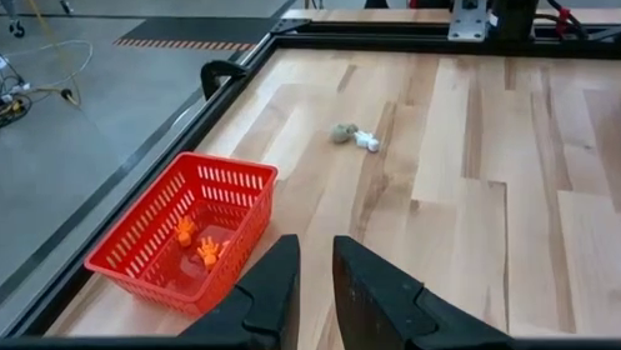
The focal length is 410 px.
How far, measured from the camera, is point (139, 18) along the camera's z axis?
3.455 meters

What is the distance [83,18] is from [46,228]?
9.150ft

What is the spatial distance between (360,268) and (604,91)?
22.49 inches

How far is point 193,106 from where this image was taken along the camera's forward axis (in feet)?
7.327

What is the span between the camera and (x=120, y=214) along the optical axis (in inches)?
16.04

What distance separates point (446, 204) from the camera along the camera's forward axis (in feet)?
1.324

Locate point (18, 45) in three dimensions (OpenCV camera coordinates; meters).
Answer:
(-2.499, -1.108, 3.263)

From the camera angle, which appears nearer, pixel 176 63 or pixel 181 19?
pixel 176 63

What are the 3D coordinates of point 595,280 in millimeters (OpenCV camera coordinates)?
(222, 83, 330)

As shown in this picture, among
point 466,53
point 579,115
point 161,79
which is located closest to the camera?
point 579,115

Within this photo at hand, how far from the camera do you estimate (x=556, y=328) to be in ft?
0.997

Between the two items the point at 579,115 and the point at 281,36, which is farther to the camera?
the point at 281,36

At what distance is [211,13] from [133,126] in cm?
159.4

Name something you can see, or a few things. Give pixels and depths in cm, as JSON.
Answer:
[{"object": "red basket", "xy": [189, 229], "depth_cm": 38.8}]

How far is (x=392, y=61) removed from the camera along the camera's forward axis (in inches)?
24.92

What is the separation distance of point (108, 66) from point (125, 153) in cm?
114.5

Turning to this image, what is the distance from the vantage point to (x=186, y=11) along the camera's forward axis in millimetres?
3418

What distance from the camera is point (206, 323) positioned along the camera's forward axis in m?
0.061
